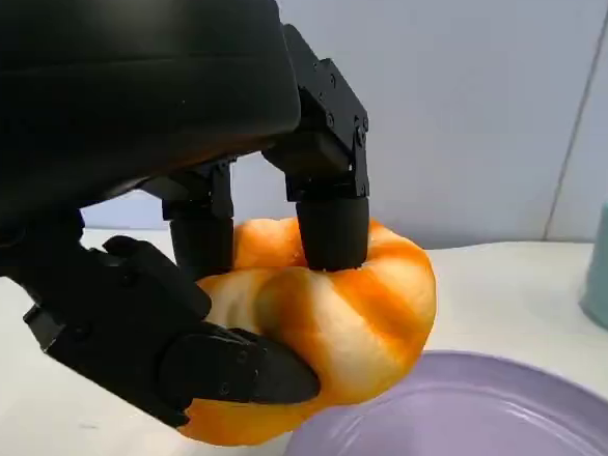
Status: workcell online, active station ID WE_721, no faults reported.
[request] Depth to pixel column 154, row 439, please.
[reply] About 23.9 cm from the camera.
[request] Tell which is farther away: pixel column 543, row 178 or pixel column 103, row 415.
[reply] Pixel column 543, row 178 is further away.
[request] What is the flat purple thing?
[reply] A purple plate
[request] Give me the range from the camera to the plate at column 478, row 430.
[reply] It's roughly 22.7 cm from the lens.
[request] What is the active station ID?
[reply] The active station ID is WE_721.
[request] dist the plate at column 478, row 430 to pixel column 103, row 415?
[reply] Somewhere around 22.8 cm.
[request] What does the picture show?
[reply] A black robotic gripper holds an orange-striped bread roll near a purple plate on a white surface.
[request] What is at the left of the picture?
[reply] A black robotic gripper
